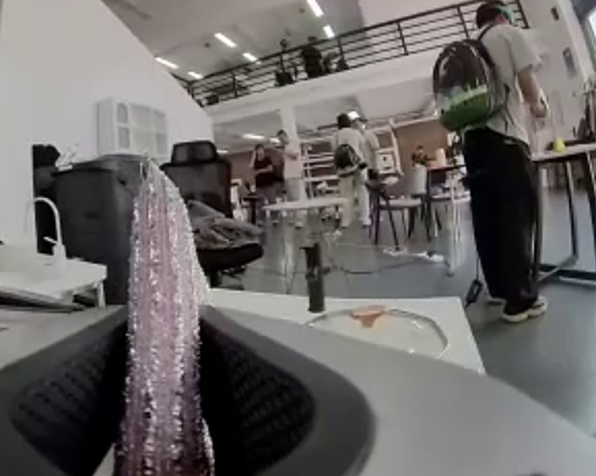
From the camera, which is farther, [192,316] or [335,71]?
[335,71]

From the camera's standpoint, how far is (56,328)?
7.3 centimetres

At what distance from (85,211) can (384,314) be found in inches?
61.02

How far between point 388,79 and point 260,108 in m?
2.56

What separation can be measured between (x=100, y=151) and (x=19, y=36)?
5.597 ft

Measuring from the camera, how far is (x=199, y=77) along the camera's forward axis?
636.0cm

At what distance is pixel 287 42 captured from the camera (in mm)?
6196

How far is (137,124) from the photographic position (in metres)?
2.93

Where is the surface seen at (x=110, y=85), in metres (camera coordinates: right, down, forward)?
(-2.001, -1.643, 2.694)

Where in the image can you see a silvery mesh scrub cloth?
(163,374)

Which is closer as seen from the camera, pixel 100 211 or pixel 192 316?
pixel 192 316

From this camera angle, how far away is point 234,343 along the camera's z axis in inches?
3.43

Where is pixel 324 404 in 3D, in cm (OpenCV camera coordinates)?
(0.8, 3.7, 7.2)

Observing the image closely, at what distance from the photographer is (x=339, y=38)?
5750 mm

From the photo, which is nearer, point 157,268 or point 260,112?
point 157,268

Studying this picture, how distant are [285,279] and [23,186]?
2.04 metres

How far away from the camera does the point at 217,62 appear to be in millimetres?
6230

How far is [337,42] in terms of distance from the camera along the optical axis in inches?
229.91
